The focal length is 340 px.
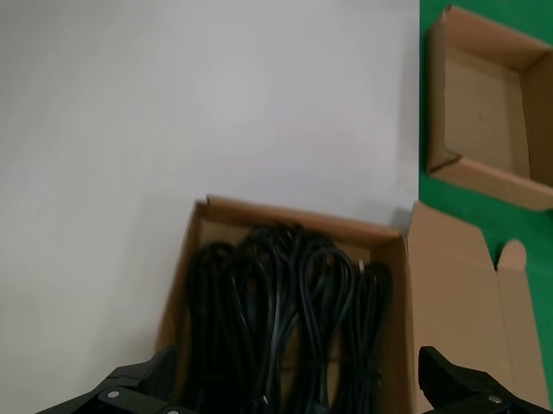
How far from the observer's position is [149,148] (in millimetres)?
315

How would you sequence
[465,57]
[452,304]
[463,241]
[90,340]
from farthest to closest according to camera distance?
[465,57] > [463,241] > [452,304] > [90,340]

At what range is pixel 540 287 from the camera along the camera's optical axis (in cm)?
41.5

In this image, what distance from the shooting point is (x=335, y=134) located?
0.38 metres

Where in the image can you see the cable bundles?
(293,294)

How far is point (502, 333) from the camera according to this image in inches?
14.81

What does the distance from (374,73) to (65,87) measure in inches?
13.75

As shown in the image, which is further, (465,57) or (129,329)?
(465,57)

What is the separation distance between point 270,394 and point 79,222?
203mm

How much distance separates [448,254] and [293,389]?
0.21 metres

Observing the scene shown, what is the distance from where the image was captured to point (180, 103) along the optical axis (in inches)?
13.33

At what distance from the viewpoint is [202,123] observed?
1.113 feet

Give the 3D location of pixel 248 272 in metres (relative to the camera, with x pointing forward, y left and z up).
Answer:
(0.255, 0.022, -0.048)

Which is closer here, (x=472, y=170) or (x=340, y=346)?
(x=340, y=346)

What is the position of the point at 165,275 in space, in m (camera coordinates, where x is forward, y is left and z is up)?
(0.286, 0.095, -0.056)

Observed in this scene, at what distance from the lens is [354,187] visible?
1.209ft

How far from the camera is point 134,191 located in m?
0.30

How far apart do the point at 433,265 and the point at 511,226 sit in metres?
0.19
